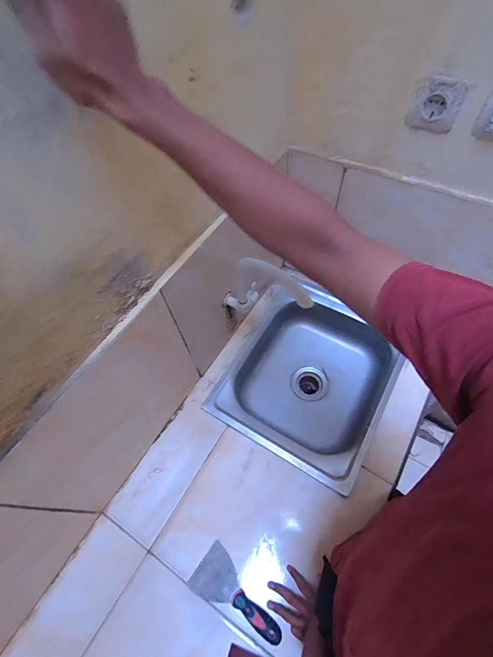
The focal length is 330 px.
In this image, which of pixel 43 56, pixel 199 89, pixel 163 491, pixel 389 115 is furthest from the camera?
pixel 163 491

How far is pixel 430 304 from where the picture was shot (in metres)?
0.278

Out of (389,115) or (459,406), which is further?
(389,115)

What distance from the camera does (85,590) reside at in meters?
0.705

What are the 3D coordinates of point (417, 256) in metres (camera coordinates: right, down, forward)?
(0.435, -0.184, 0.845)

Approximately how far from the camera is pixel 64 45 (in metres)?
0.270

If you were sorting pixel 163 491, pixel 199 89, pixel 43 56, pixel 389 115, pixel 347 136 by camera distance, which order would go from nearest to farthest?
pixel 43 56 → pixel 199 89 → pixel 389 115 → pixel 347 136 → pixel 163 491

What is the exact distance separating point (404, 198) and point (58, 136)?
67.5cm

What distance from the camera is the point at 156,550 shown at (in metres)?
0.722

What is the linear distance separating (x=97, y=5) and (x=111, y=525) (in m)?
0.879

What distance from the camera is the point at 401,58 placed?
544mm

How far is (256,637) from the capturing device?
2.070 ft

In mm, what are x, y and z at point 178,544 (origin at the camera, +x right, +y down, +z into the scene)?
(-149, 476, 729)

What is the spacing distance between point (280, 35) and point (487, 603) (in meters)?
0.820

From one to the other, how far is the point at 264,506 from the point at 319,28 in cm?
95.3

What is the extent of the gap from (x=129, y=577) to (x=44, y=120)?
828mm

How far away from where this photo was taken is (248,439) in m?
0.826

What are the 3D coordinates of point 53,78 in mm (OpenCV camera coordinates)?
(-163, -212, 281)

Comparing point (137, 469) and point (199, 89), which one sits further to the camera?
point (137, 469)

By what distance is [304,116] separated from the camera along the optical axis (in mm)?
705

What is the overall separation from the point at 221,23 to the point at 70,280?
1.354ft

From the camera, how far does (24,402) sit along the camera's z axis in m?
0.455

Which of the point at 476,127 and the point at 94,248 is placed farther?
the point at 476,127
